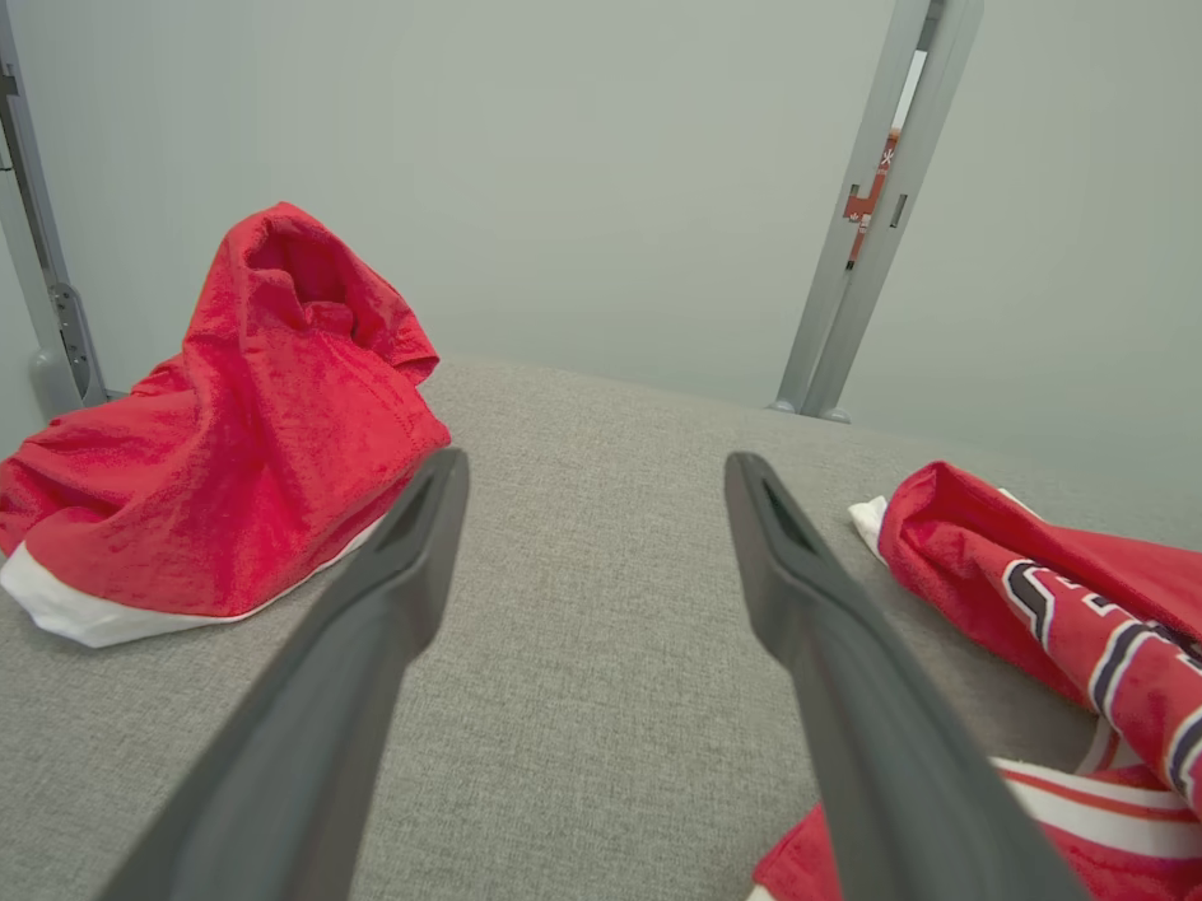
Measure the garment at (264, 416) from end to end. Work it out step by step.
True size ≈ 20.1 cm
Edges: (54, 631), (392, 287)
Apparent size = √((392 − 54)² + (631 − 287)²) = 482 px
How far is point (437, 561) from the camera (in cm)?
8.7
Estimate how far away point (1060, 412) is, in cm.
71.9
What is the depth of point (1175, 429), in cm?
70.6
